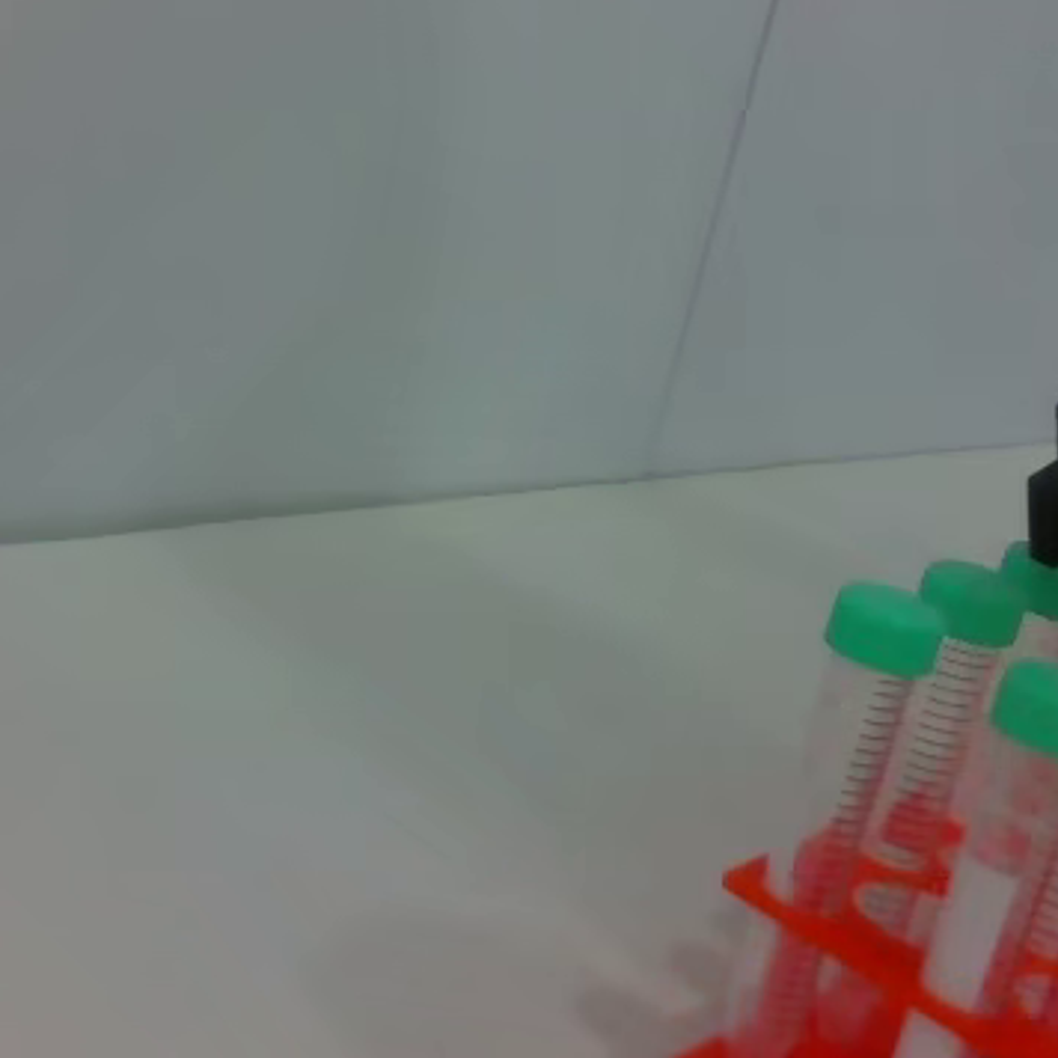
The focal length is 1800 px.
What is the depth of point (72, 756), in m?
0.47
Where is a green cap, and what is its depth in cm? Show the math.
Pixel: (884, 628)
Opposite edges: (872, 666), (900, 590)
Apparent size = sqrt((900 - 872)**2 + (666 - 590)**2) = 81 px
Physical size ~ 1.6 cm
Distance = focal length * physical size / apparent size = 1800 * 1.6 / 81 = 35.6 cm
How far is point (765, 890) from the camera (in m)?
0.37
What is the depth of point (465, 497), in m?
0.73
